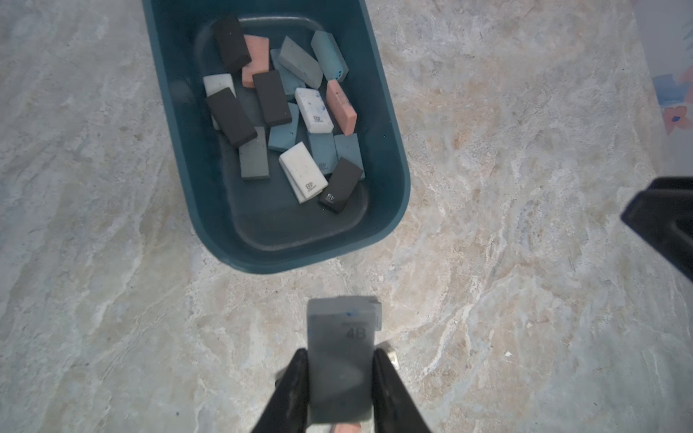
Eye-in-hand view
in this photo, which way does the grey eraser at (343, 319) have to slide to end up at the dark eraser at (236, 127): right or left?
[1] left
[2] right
[1] left
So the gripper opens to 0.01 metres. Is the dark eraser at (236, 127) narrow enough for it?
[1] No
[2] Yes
[1] No
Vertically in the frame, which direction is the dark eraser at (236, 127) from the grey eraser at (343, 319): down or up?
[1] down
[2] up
[2] up
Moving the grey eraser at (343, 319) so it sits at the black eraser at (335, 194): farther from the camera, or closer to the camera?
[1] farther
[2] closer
[1] farther
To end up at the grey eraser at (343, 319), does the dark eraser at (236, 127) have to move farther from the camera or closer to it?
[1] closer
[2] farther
[1] closer
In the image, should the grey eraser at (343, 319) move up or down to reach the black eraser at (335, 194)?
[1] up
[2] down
[1] up
